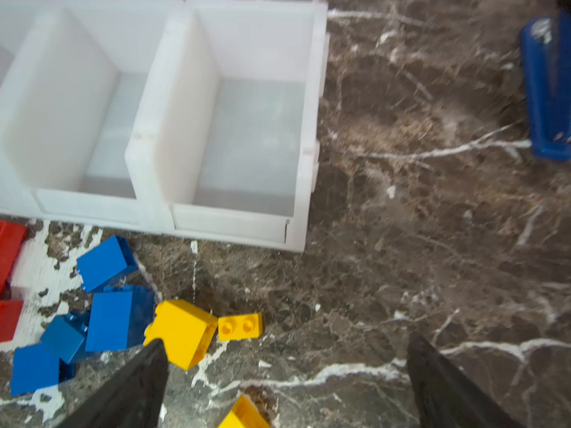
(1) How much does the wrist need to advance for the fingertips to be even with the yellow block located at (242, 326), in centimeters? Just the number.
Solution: 7.9
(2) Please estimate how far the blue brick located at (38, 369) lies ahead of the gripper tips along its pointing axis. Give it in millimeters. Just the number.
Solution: 70
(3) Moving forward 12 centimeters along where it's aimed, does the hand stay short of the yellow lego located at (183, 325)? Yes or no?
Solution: No.
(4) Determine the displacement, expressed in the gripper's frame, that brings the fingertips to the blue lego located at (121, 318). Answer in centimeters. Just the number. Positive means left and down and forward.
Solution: 12.3, 7.5, 8.0
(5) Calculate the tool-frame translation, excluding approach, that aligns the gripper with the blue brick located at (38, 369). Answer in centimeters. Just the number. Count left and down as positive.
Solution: 19.5, 11.5
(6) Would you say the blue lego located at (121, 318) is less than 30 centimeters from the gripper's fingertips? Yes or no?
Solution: Yes.
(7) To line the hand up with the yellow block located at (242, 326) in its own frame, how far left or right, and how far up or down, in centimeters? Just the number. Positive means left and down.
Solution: 3.1, 8.3
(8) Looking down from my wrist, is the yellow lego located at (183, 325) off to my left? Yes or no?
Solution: Yes.
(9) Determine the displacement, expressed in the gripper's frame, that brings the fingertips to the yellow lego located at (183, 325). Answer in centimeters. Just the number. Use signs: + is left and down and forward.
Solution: 7.4, 7.5, 7.4
